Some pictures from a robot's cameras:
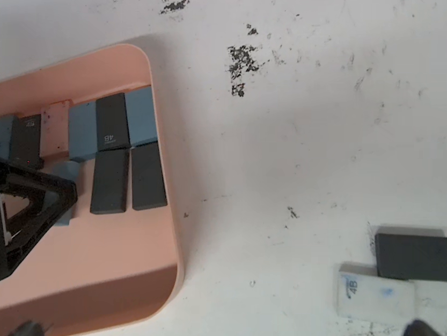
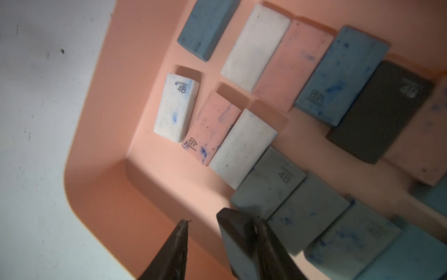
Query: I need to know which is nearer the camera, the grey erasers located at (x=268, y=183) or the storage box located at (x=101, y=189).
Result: the grey erasers
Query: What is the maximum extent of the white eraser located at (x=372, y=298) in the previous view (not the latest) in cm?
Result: 4.7cm
